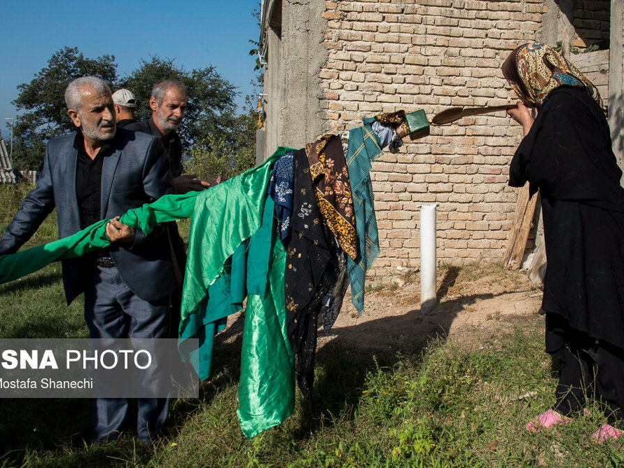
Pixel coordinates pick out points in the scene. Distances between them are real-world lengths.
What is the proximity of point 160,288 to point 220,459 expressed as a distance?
1001 mm

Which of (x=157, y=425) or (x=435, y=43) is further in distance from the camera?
(x=435, y=43)

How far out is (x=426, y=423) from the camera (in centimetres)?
302

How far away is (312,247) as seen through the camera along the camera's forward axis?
107 inches

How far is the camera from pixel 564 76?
2.73m

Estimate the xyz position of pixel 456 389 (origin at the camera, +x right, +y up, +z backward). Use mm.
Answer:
(929, -1004, -3476)

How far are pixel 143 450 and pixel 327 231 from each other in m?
1.66

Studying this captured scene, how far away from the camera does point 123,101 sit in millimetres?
5038

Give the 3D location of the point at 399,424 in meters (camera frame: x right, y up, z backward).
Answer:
(0.52, -1.13, -3.18)

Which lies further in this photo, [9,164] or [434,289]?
[9,164]

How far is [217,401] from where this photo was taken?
3.57 meters

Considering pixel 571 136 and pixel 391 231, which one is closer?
pixel 571 136

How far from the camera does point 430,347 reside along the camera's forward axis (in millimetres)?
4150

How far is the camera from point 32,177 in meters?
27.3

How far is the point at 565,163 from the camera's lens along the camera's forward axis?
2.63 meters

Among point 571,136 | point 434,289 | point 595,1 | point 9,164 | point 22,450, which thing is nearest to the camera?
point 571,136

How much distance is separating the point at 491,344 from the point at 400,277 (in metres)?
2.63

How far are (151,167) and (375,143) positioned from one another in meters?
1.27

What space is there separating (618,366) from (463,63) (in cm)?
478

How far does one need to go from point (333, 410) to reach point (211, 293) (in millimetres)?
1204

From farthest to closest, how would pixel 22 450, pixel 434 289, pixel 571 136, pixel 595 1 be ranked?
1. pixel 595 1
2. pixel 434 289
3. pixel 22 450
4. pixel 571 136

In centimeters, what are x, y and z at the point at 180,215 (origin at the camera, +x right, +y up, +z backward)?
(-70, 10, -286)

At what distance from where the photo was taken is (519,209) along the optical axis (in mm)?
6747
